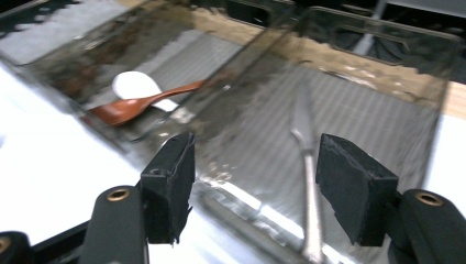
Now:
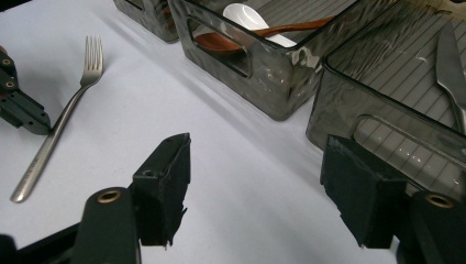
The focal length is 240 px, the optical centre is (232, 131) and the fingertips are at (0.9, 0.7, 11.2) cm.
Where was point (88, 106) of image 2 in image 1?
out of view
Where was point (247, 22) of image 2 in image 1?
[138, 90]
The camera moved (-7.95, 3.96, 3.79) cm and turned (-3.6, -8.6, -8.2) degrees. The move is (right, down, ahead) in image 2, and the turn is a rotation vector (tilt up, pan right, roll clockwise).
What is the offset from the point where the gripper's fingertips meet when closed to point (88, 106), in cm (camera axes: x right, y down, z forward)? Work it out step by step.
Match in image 1: out of view, so can't triangulate
Estimated depth ~ 25.1 cm
Right of the camera ~ -15.3 cm
Down from the camera ~ -2.7 cm
Offset = (right, down, depth) - fingertips = (-15.3, -2.7, 25.1) - (0.9, 0.7, 11.2) = (-16.2, -3.4, 13.9) cm
Between the fingers? no
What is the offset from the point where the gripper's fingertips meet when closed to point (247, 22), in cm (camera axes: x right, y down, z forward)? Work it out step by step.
Match in image 1: (138, 90)
Lens distortion: small
Corrected for the turn = (138, 90) rotated by (3.6, 8.6, 8.2) degrees = (184, 66)
Disparity in x = 184 - 247 = -63 px
Pixels from centre = 184 - 232 = -48 px
Depth = (focal length * move right - pixels from centre * move ahead) / disparity = (240 * (-7.95) - (-48) * 3.79) / (-63) = (-1908 - (-181.92)) / (-63) = -1726.08 / (-63) = 27.4 cm
Right of the camera = (x - centre x) * depth / focal length = (247 - 232) * 27.4 / 240 = 1.7 cm
Down from the camera = (y - centre y) * depth / focal length = (22 - 131) * 27.4 / 240 = -12.4 cm
Offset = (right, down, depth) - fingertips = (1.7, -12.4, 27.4) - (0.9, 0.7, 11.2) = (0.8, -13.1, 16.2) cm
Between the fingers? no
